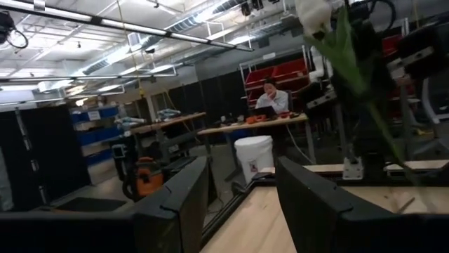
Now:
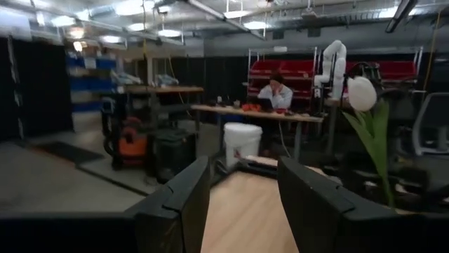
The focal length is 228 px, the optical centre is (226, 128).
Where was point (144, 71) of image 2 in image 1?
[146, 110]
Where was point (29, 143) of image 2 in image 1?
[53, 205]
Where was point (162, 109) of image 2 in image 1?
[171, 142]
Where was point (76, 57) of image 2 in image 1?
[79, 113]
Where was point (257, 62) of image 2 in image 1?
[251, 74]
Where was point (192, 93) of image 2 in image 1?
[196, 119]
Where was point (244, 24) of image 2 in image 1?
[229, 42]
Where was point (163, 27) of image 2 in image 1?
[154, 65]
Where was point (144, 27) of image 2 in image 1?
[136, 69]
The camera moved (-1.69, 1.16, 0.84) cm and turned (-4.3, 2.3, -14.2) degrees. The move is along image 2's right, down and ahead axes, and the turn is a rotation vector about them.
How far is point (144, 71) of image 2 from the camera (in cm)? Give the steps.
Same point in image 1: (146, 110)
Lens distortion: small
Without the rotation = (146, 110) rotated by (4.3, -2.3, 14.2) degrees = (144, 72)
Parallax in y = 72 - 71 = 1 px, too small to triangulate
Depth: about 490.6 cm
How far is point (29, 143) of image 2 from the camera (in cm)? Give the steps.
Same point in image 1: (53, 205)
Lens distortion: small
Without the rotation = (53, 205) rotated by (4.3, -2.3, 14.2) degrees = (29, 143)
Parallax in x = 29 - 29 = 0 px, too small to triangulate
Depth: about 369.4 cm
